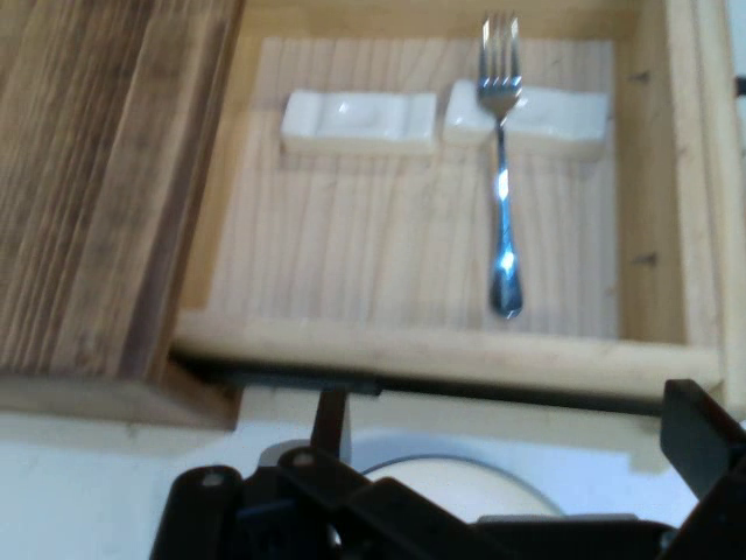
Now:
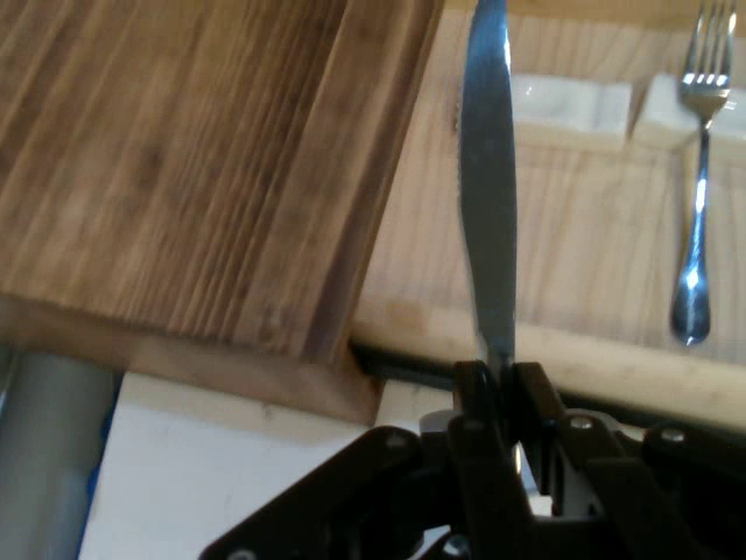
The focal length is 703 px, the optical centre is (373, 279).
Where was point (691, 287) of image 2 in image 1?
[504, 268]
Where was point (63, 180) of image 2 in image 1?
out of view
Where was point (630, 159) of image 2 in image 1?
[443, 159]
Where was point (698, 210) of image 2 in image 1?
[503, 199]
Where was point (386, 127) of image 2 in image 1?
[186, 153]
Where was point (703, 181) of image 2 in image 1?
[505, 173]
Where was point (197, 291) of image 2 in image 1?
[12, 329]
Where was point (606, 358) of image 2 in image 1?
[401, 340]
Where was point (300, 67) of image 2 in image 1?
[103, 106]
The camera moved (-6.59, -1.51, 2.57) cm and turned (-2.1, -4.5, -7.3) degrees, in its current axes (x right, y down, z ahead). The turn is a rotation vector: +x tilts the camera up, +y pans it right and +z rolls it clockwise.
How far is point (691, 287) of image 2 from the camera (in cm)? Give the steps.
In image 1: (504, 268)
Lens distortion: small
Without the rotation = (504, 268) rotated by (2.1, 4.5, 7.3) degrees = (564, 262)
Shift in x = 564 - 691 = -127 px
Pixels from centre = 564 - 373 = 191 px
Depth = (focal length × move right - pixels from centre × move ahead) / shift = (703 × (-6.59) - 191 × 2.57) / (-127) = (-4632.77 - 490.87) / (-127) = -5123.64 / (-127) = 40.3 cm
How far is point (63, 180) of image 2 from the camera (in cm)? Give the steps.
In image 1: out of view, so can't triangulate
Depth ≈ 37.3 cm
